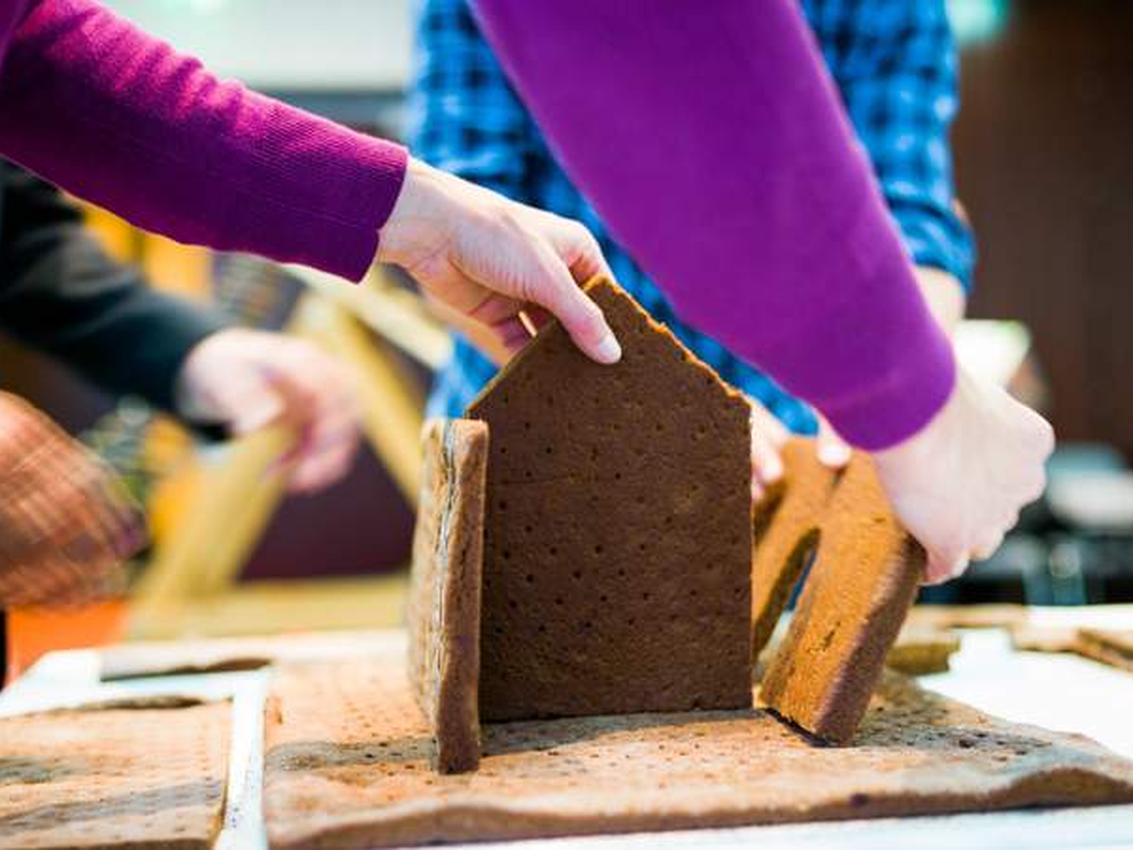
- the brown gingerbread dough at (x=614, y=529) depth (from camera): 964 millimetres
- the spot at pixel (x=546, y=548) range from camera: 957 millimetres
- the spot at pixel (x=916, y=469) camera range: 882 millimetres
- the spot at pixel (x=699, y=448) distance from viewpoint: 973 millimetres
- viewer distance to the spot at pixel (x=671, y=560): 970 millimetres
- the brown gingerbread dough at (x=614, y=529) to the spot at pixel (x=546, y=548) straight line: 38 millimetres
